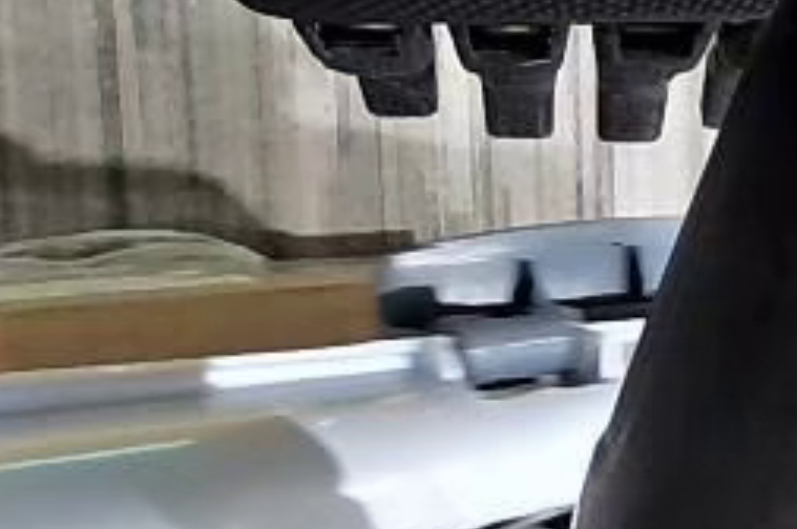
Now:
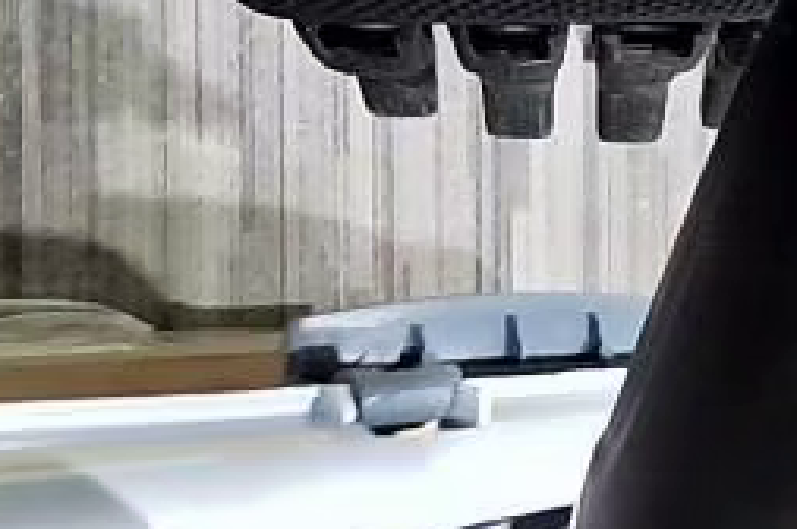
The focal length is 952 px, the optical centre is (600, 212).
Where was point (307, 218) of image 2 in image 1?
[403, 142]
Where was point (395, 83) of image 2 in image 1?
on the gripper
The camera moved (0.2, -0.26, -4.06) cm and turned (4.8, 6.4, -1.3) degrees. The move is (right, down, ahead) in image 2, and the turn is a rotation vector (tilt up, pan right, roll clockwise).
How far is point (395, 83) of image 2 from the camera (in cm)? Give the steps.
Same point in image 1: it moves with the camera, so can't triangulate
Depth ~ 13.6 cm
